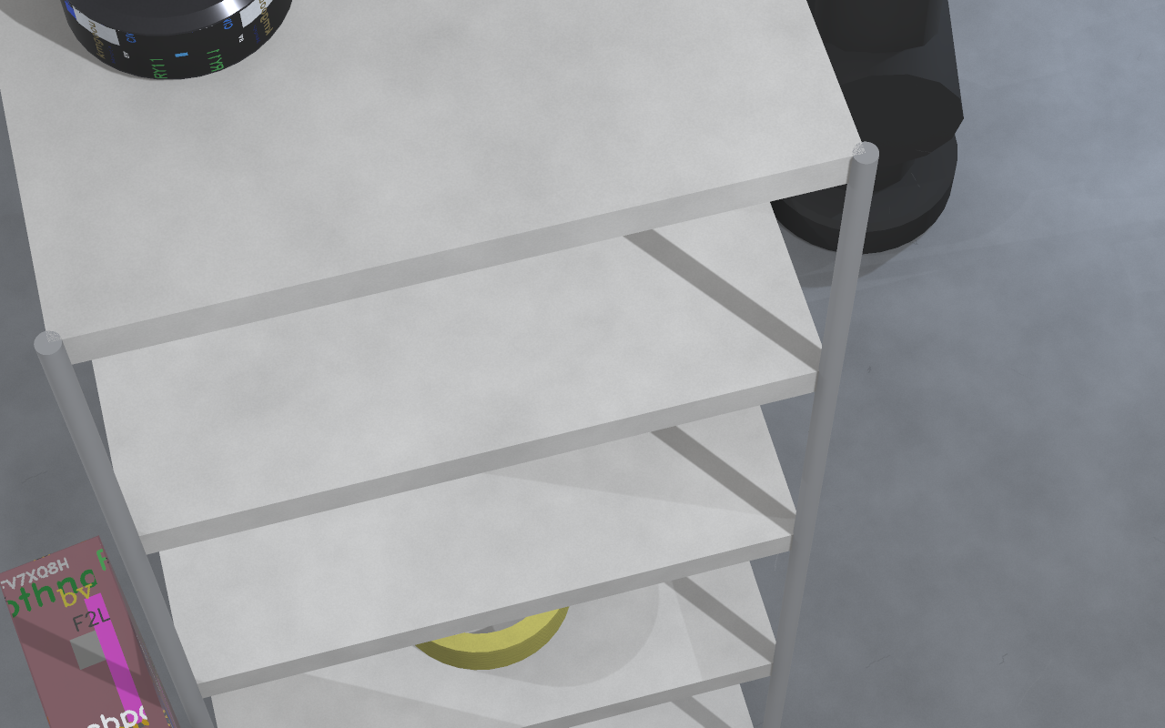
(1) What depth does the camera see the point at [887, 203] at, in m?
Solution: About 1.58 metres
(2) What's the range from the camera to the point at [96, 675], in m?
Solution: About 1.14 metres
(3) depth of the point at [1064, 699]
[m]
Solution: About 1.45 metres
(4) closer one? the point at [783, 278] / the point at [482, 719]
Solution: The point at [783, 278]
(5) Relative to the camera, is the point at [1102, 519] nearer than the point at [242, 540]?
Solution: No
